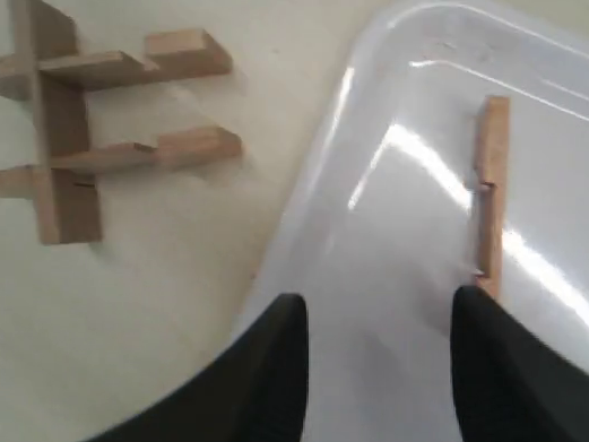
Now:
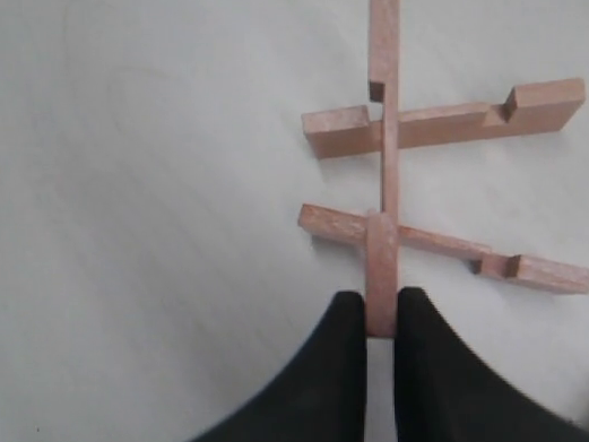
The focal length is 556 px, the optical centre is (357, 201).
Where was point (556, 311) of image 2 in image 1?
[225, 191]
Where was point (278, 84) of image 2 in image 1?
out of view
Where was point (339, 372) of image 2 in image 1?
on the gripper
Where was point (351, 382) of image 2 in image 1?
on the gripper
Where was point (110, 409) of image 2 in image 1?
out of view
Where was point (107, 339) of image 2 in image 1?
out of view
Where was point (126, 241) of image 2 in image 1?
out of view
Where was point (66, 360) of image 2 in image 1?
out of view
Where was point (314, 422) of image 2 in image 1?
on the gripper
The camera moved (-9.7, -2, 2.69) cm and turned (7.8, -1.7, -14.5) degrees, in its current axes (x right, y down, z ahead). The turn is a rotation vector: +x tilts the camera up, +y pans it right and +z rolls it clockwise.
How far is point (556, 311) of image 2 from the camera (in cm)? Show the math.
In image 1: (225, 191)
Lens distortion: small
Corrected for the turn = (225, 191) rotated by (-7.8, 1.7, 14.5) degrees = (239, 235)
Disparity in x = 239 − 556 = -317 px
Pixels from centre = 239 − 357 = -118 px
Depth = (focal length × move right − pixels from centre × move ahead) / disparity = (556 × (-9.7) − (-118) × 2.69) / (-317) = (-5393.2 − (-317.42)) / (-317) = -5075.78 / (-317) = 16.0 cm
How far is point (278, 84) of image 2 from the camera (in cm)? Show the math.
In image 1: out of view, so can't triangulate
Estimated depth ≈ 17.8 cm
